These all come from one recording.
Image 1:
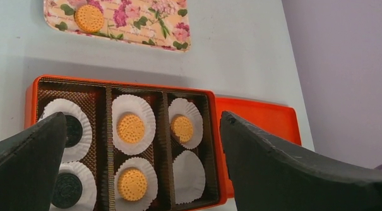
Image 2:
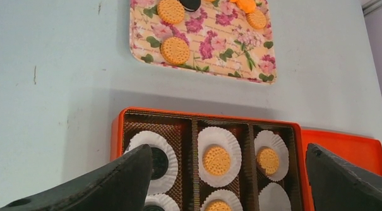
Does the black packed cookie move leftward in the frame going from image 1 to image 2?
no

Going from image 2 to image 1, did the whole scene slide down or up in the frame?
up

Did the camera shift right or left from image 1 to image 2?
left

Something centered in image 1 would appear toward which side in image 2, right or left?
right

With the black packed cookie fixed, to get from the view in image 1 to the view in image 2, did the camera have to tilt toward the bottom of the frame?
no

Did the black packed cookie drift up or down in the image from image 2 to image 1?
up

